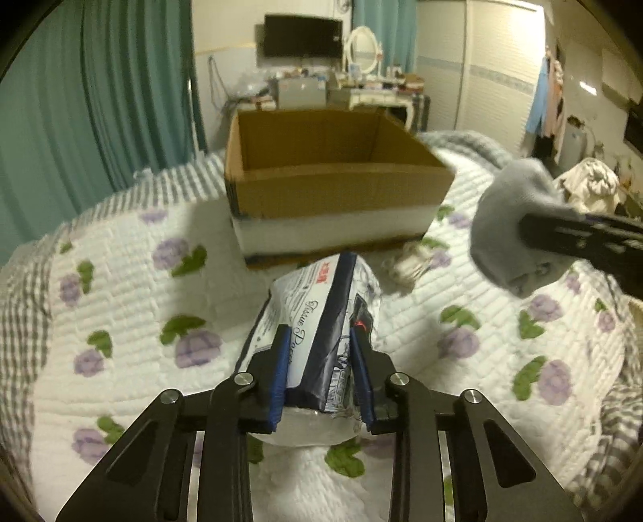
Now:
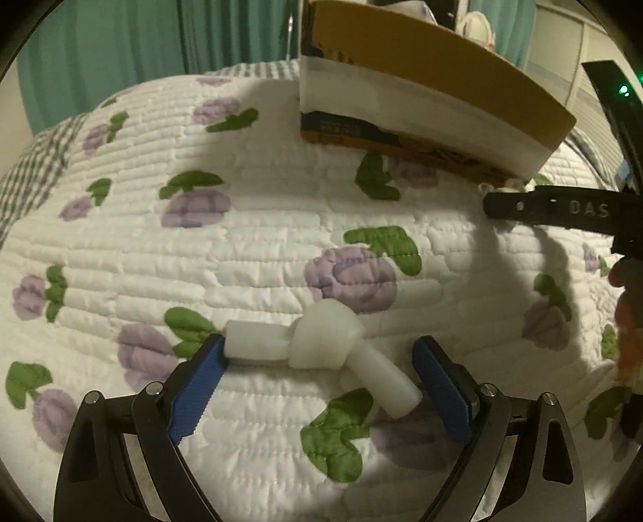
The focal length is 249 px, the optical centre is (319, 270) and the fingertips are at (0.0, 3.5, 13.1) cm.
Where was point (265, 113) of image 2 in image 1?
[211, 247]
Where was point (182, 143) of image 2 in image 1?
[156, 291]
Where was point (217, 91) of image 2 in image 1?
[162, 229]
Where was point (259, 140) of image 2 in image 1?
[217, 276]
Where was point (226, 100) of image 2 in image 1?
[173, 239]
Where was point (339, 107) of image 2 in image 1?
[270, 248]
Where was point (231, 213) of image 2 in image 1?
[224, 345]
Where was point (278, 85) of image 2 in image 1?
[208, 207]
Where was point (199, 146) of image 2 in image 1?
[172, 292]
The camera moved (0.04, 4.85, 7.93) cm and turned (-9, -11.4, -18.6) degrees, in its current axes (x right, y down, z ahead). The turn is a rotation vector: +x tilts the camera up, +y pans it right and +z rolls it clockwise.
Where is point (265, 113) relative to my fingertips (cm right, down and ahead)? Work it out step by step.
In image 1: (211, 247)
Lens distortion: too large to triangulate
Depth by eye: about 19.2 cm
Right of the camera: about -4.9 cm
Down from the camera: about -14.4 cm
Offset = (right, down, depth) - fingertips = (-4.9, -14.4, 19.2) - (0.0, 3.5, 13.1) = (-4.9, -17.9, 6.1) cm
Between the fingers? no
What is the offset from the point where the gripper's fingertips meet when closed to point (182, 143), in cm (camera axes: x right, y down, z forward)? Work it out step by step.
In image 1: (156, 291)
Lens distortion: too large to triangulate
Depth by eye: about 17.6 cm
Right of the camera: about -12.2 cm
Down from the camera: about -11.3 cm
Offset = (right, down, depth) - fingertips = (-12.2, -11.3, 17.6) - (0.0, 3.5, 13.1) = (-12.2, -14.8, 4.5) cm
Between the fingers? no
